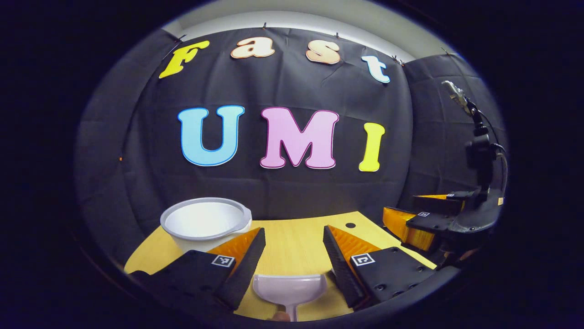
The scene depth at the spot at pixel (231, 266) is 62 mm.
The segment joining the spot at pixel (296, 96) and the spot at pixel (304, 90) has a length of 33 mm.
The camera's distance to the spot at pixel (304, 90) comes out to 361 mm.
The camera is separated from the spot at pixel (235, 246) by 100 mm.
